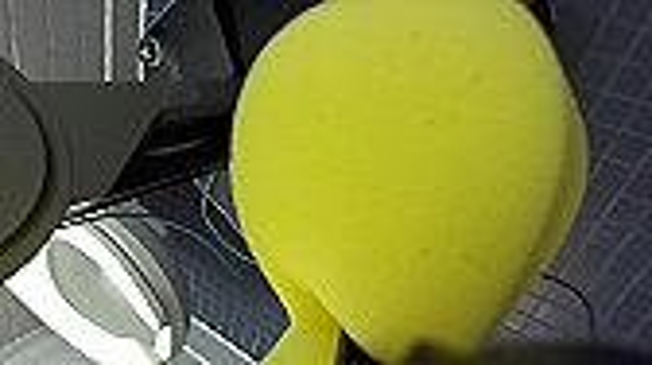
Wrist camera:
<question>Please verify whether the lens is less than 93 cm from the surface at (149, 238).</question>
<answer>Yes.</answer>
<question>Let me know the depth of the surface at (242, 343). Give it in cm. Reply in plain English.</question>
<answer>Seen from the camera, the surface at (242, 343) lies at a depth of 116.7 cm.</answer>
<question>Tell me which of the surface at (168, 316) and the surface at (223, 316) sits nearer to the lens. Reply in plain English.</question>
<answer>The surface at (168, 316) and the surface at (223, 316) differ in depth, and the closer of them is the surface at (168, 316).</answer>
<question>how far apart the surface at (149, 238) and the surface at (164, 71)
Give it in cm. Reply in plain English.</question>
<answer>The surface at (164, 71) lies at a distance from the surface at (149, 238) of about 35.4 cm.</answer>
